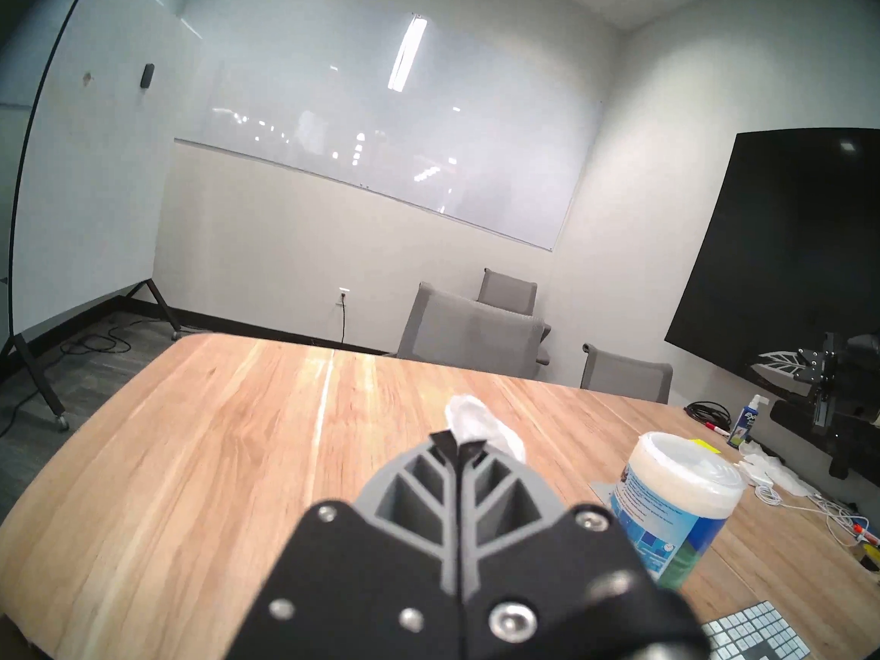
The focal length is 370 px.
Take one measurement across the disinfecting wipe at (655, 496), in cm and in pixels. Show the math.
Physical size ≈ 9.8 cm
Opposite edges: (622, 474), (714, 537)
Size in the image = √((714 − 622)² + (537 − 474)²) = 112 px
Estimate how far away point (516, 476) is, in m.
0.096
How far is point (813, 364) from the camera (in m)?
0.382
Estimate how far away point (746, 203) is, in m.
1.303
